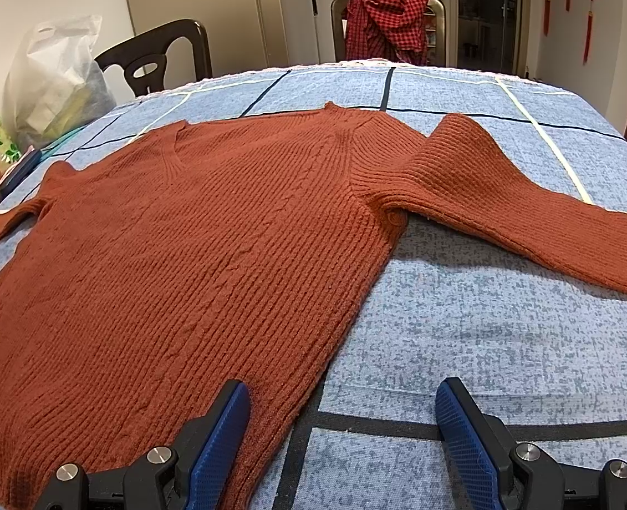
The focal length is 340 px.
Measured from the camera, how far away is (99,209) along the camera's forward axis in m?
0.260

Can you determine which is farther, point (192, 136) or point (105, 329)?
point (192, 136)

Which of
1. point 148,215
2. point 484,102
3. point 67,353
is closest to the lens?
point 67,353

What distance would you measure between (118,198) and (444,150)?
0.260m

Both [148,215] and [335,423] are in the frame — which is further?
[148,215]

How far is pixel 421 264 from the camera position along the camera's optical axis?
6.31 inches

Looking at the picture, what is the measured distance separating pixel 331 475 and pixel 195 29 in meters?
0.964

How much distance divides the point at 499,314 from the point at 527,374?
3.1 cm

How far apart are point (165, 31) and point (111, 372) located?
3.066 feet

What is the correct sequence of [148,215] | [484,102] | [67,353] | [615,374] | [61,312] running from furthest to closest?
[484,102] > [148,215] > [61,312] > [67,353] > [615,374]

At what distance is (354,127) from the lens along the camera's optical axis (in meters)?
0.275

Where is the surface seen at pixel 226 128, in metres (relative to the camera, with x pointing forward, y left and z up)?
(0.338, 0.093, 0.135)

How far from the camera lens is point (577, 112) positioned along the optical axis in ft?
1.014

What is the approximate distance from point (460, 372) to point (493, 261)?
67 millimetres

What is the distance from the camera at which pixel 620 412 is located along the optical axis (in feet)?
0.276

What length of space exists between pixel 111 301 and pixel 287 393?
11.8 cm

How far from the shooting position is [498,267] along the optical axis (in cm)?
15.1

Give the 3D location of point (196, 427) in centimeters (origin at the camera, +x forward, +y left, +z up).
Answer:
(8.4, 3.4, -4.7)

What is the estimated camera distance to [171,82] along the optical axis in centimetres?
84.3

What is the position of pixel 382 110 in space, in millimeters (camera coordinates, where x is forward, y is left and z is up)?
(325, -67, 150)

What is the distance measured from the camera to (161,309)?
154mm

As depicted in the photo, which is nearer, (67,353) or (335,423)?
(335,423)

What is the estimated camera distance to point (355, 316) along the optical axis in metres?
0.143
